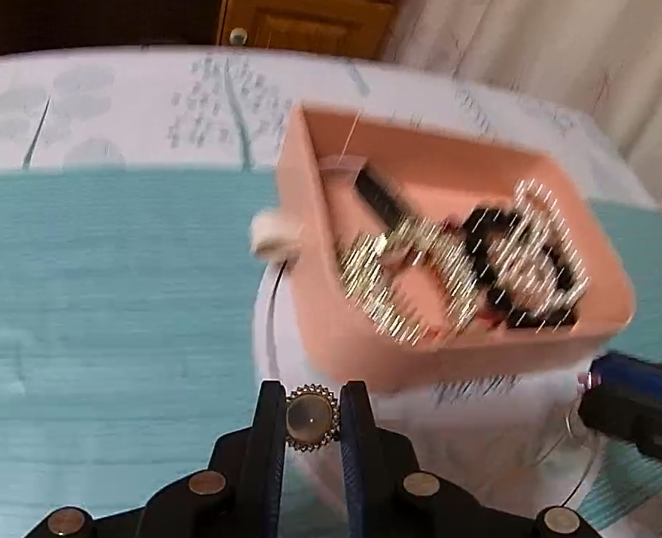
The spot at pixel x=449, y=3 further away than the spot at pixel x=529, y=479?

Yes.

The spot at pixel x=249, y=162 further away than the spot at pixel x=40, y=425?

Yes.

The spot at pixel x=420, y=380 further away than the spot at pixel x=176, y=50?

No.

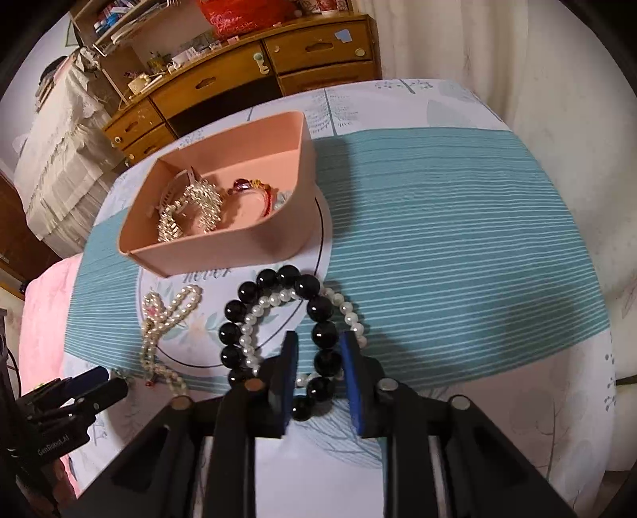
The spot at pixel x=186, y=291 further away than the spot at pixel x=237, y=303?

Yes.

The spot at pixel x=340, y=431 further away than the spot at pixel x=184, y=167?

No.

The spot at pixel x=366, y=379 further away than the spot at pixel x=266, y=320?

No.

